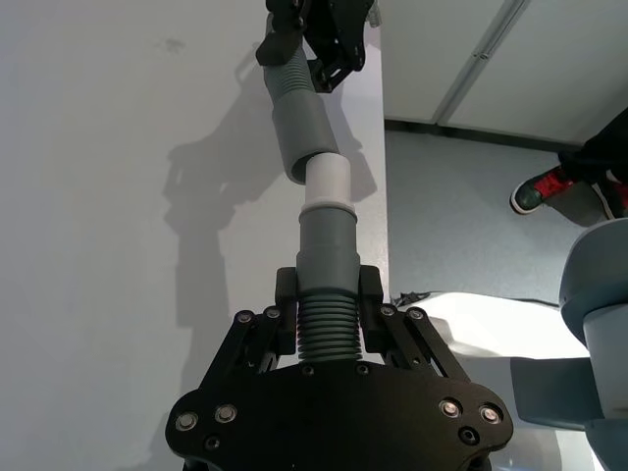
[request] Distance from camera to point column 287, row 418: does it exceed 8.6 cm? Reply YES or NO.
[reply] YES
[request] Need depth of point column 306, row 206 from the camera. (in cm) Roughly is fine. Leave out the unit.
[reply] 18
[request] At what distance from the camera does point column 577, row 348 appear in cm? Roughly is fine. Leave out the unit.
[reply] 91
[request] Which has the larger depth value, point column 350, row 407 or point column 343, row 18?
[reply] point column 343, row 18
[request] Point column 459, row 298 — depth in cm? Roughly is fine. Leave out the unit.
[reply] 86
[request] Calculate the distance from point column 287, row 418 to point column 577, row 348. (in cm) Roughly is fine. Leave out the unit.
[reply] 104
